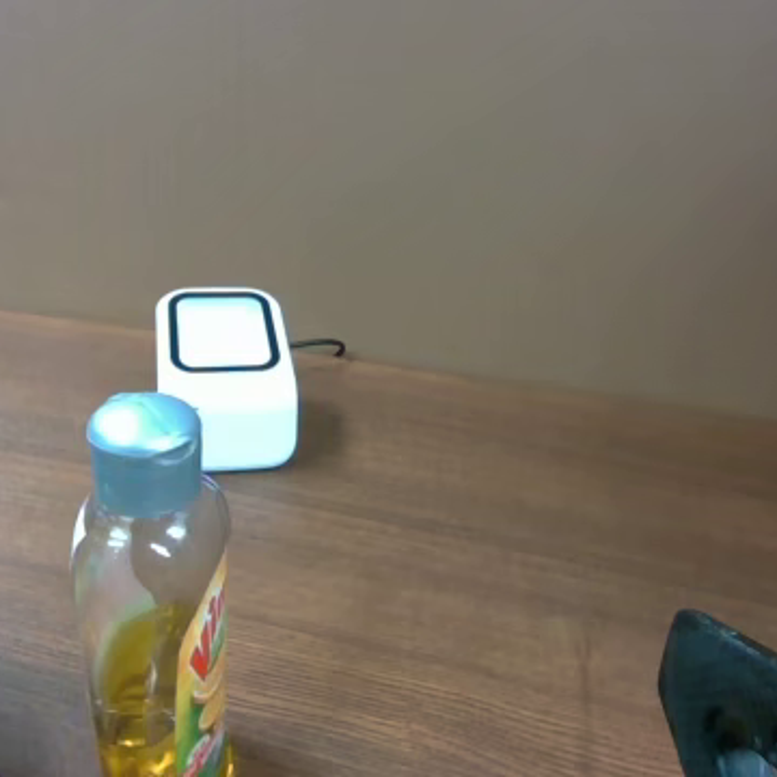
> The bottle closer than 18 cm to the fingertips? Write 1 for yes and 0 for no.
1
